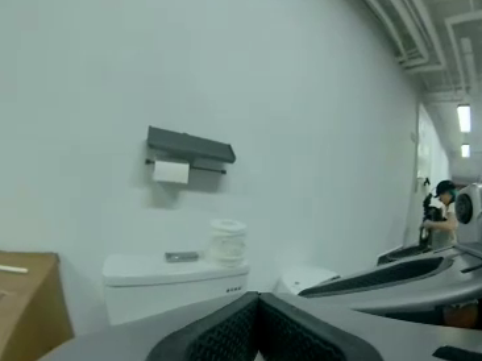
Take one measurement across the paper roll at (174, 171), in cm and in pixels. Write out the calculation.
Actual size ≈ 10.8 cm
Edges: (153, 170), (188, 173)
Size in the image = √((188 − 153)² + (173 − 170)²) = 35 px
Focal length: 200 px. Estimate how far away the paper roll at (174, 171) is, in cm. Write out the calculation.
Depth = focal length × actual size / size in the image = 200 × 10.8 / 35 = 61.7 cm
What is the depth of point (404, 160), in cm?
188.9
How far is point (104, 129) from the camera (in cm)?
50.6
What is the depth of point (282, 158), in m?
0.90
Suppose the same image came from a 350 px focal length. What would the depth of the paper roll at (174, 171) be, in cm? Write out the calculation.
Depth = focal length × actual size / size in the image = 350 × 10.8 / 35 = 108.0 cm
